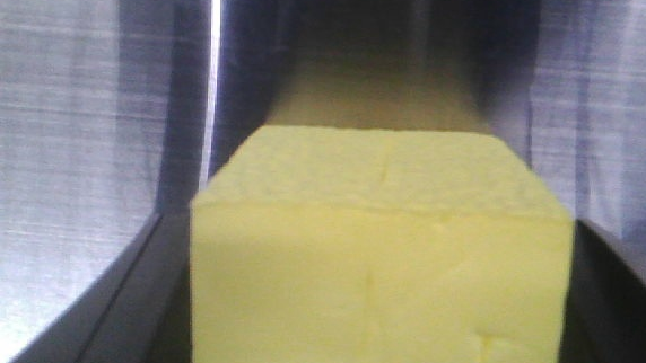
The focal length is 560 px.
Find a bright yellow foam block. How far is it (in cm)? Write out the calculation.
Location: (377, 263)
Opposite edges: (191, 262), (568, 262)
Apparent size = 568 - 191 = 377 px
Real size ~ 5.2 cm
Distance from the camera = focal length * real size / apparent size = 560 * 5.2 / 377 = 7.7 cm
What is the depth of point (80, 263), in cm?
14.6
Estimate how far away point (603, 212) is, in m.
0.14
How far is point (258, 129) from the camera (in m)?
0.14
